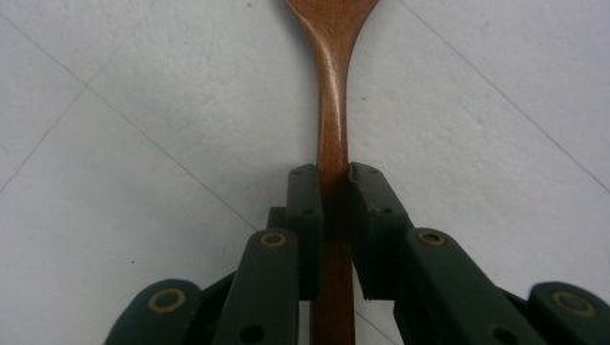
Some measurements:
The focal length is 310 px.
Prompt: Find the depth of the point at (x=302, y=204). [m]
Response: 0.075

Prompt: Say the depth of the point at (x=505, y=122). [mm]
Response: 111

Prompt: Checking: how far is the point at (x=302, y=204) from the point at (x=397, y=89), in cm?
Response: 6.0

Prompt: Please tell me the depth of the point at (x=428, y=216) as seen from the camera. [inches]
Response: 4.5

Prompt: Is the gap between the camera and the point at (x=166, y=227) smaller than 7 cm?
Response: No

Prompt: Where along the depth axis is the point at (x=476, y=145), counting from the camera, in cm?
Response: 11.1

